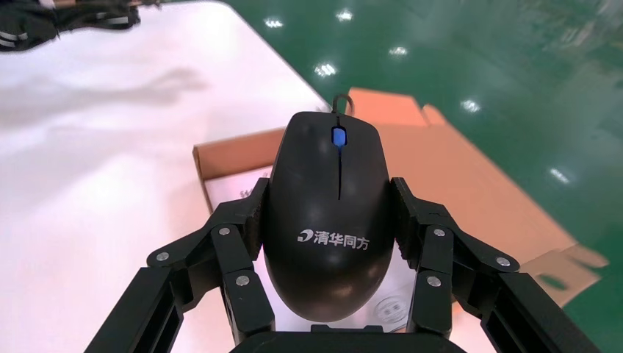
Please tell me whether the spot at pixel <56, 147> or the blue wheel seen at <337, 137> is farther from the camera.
The spot at pixel <56, 147>
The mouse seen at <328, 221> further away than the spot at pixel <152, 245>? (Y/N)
N
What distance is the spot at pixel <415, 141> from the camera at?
16.7 inches
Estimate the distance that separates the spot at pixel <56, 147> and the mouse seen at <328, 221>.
15.3 inches
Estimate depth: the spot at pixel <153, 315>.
3.2 inches
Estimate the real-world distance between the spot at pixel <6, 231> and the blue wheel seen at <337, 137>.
13.0 inches
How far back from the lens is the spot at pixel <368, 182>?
5.5 inches
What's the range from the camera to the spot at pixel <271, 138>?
13.9 inches
